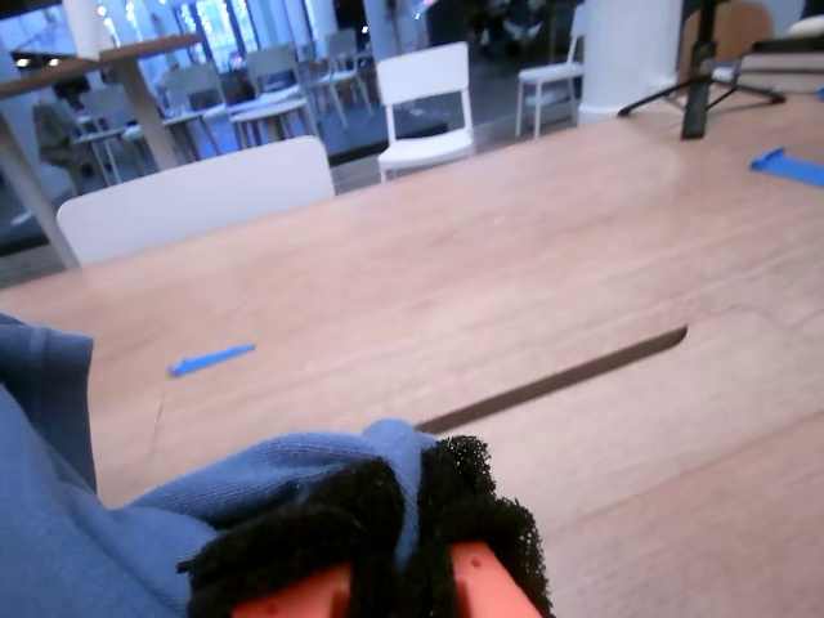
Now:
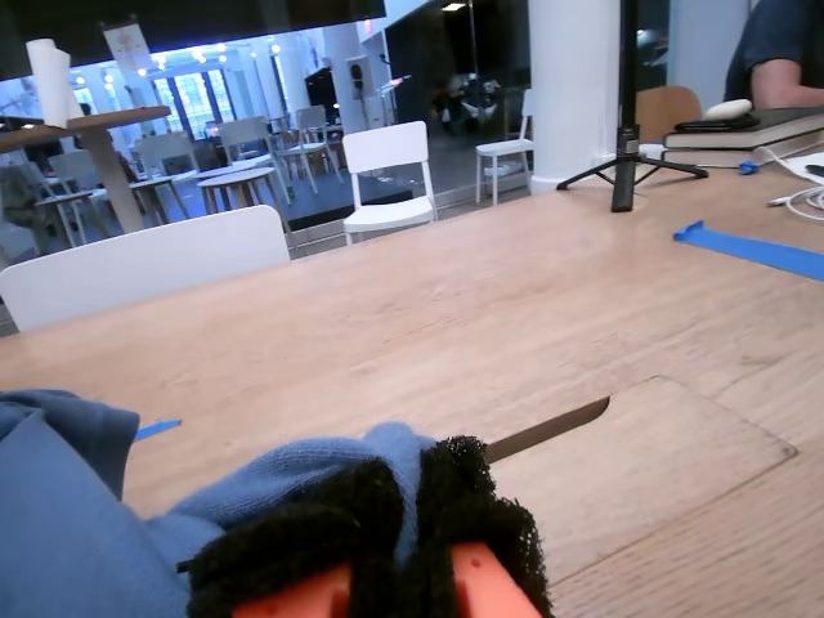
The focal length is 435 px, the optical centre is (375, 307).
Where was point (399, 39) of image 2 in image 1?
out of view
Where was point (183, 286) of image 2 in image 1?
[231, 222]
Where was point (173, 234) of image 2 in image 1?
[218, 168]
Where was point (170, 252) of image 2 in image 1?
[218, 188]
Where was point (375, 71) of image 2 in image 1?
out of view
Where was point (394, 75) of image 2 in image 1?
out of view
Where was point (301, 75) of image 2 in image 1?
out of view
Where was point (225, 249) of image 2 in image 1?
[270, 184]
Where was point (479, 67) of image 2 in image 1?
out of view
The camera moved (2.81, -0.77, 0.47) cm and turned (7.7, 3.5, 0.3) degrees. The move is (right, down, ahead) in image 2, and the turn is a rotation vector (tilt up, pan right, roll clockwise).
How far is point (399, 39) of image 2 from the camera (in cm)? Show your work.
Match in image 1: out of view, so can't triangulate
Depth ≈ 255.2 cm
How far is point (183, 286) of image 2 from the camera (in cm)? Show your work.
Match in image 1: (231, 222)
Lens distortion: small
With the camera's turn undone = (231, 222) rotated by (-7.7, -3.5, -0.3) degrees = (203, 281)
Parallax in x = 203 − 183 = 20 px
Pixels from centre = 203 − 375 = -172 px
Depth = (focal length × move right − pixels from centre × move ahead) ÷ parallax = (435 × 2.81 − (-172) × 0.47) ÷ 20 = (1222.35 − (-80.84)) ÷ 20 = 1303.19 ÷ 20 = 65.2 cm
